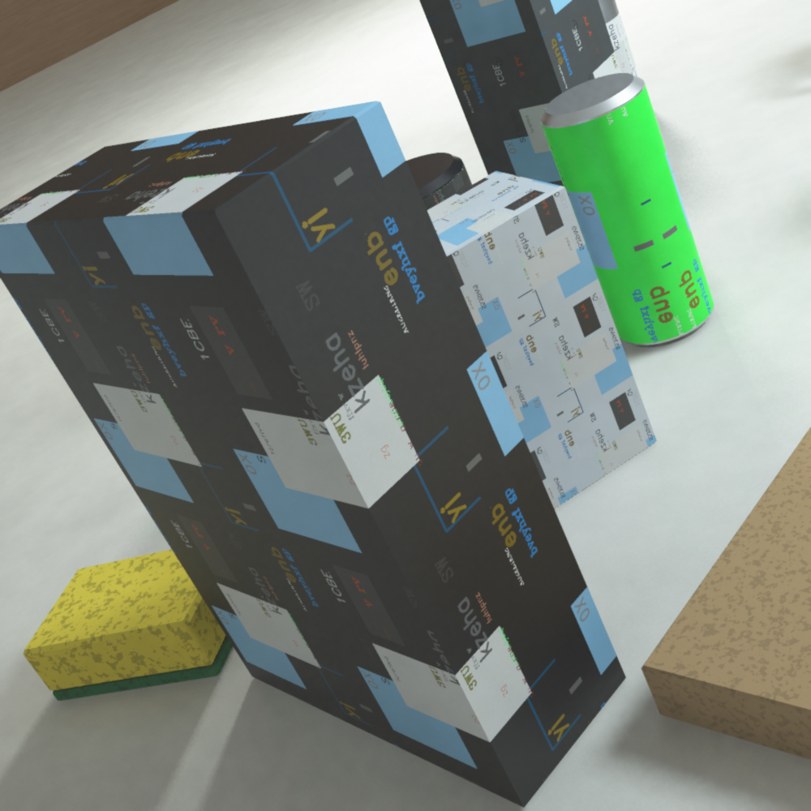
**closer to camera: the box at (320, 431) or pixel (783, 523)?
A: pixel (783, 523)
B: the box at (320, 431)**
B

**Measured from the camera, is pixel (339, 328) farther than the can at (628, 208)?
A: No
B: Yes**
A

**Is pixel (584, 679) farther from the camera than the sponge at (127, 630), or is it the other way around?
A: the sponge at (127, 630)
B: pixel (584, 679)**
A

